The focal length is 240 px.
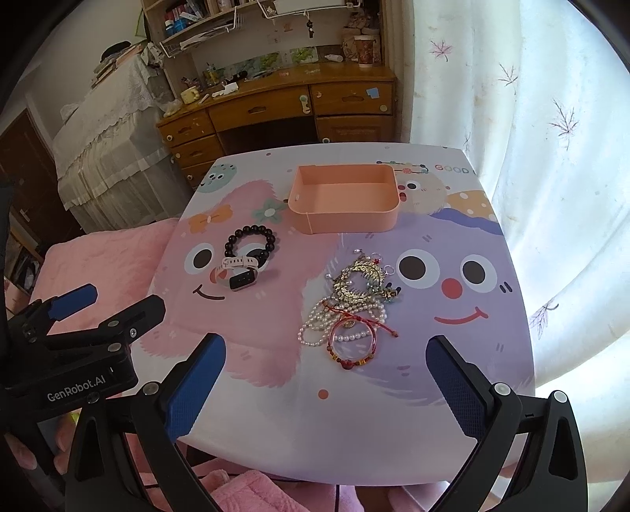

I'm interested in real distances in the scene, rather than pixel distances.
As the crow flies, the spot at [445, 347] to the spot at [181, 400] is 108 mm.
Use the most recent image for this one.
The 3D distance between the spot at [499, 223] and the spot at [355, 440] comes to 433 mm.
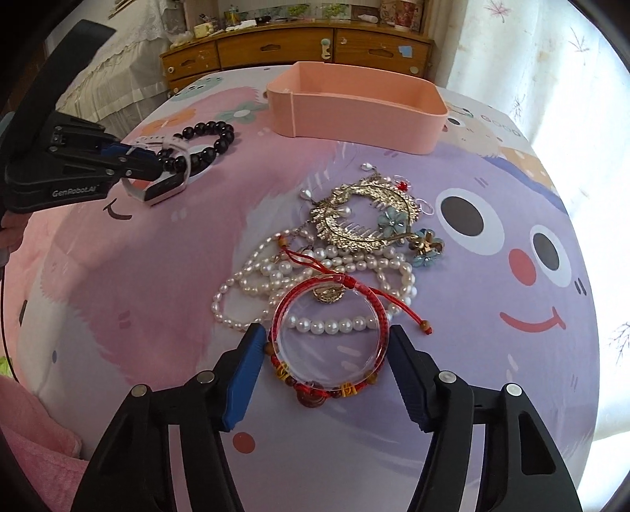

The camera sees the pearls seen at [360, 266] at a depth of 143 mm.
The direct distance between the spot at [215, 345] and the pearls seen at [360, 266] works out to 97 mm.
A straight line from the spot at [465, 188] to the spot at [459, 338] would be 137 mm long.
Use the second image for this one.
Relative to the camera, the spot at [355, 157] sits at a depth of 196 mm.
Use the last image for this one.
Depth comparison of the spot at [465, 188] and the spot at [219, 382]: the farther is the spot at [465, 188].
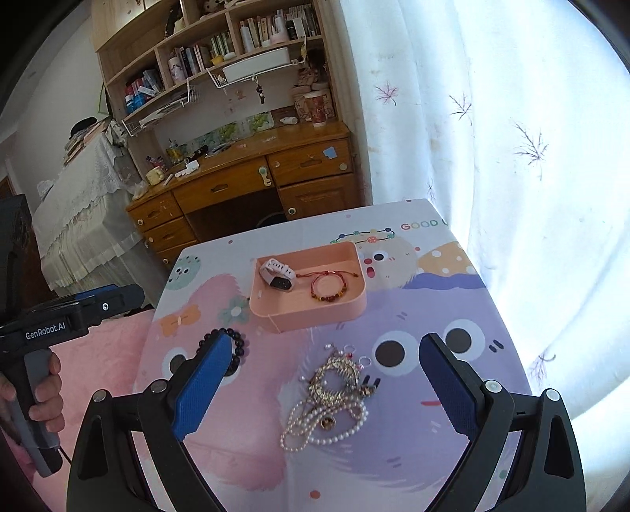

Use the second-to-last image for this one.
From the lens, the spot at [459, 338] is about 126 mm away.
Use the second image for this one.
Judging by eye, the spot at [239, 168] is 190 mm from the camera.
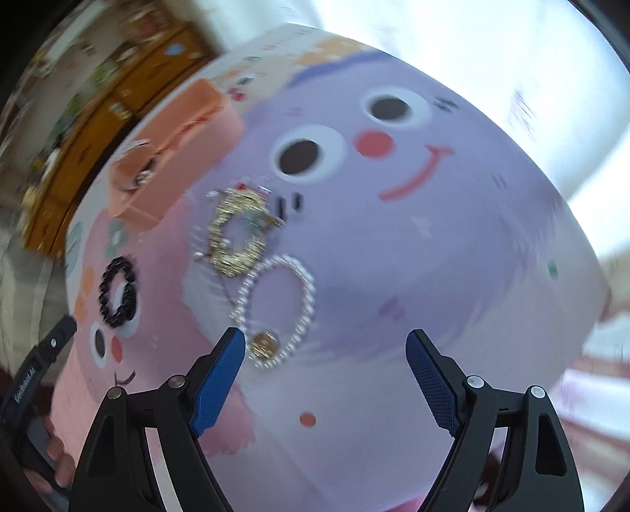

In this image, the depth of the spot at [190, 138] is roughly 169 mm.
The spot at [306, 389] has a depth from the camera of 157 mm.
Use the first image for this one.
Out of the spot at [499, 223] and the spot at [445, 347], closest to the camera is the spot at [445, 347].
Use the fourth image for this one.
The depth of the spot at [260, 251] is 181 mm.
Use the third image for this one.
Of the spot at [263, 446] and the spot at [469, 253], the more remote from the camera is the spot at [469, 253].
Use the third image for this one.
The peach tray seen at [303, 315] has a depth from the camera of 336 mm.
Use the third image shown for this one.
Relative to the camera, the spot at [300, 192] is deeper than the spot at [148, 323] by 402 mm.
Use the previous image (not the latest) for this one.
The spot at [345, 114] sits 889 mm from the camera.
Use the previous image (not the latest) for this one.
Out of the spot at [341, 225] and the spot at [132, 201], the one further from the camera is the spot at [132, 201].
